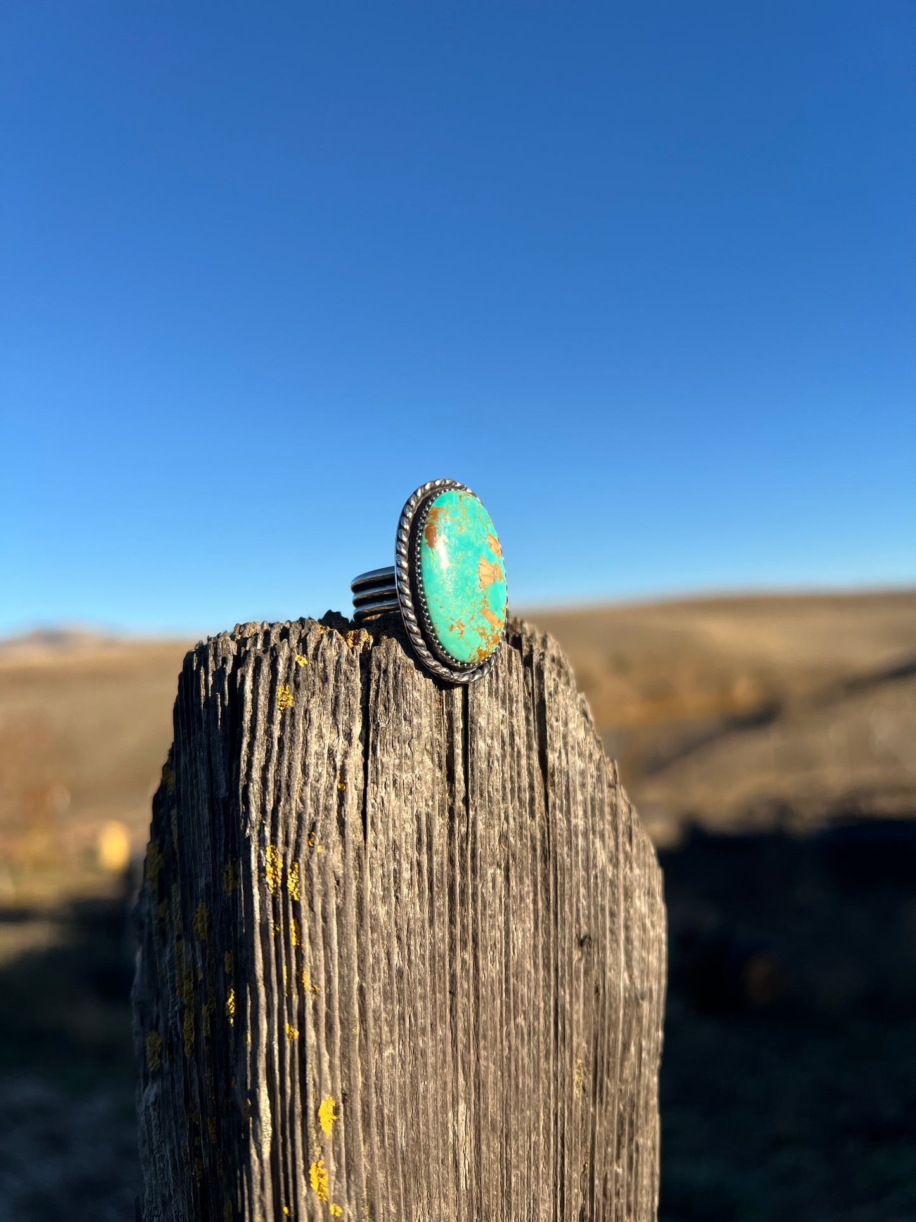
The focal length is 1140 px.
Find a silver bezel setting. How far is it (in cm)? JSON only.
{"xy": [414, 585], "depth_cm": 17.0}
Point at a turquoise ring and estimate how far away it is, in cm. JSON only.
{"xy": [444, 582], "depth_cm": 17.3}
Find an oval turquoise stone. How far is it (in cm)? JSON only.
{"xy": [463, 577], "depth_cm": 17.7}
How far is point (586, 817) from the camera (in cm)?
18.7
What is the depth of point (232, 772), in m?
0.16
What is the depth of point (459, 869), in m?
0.17
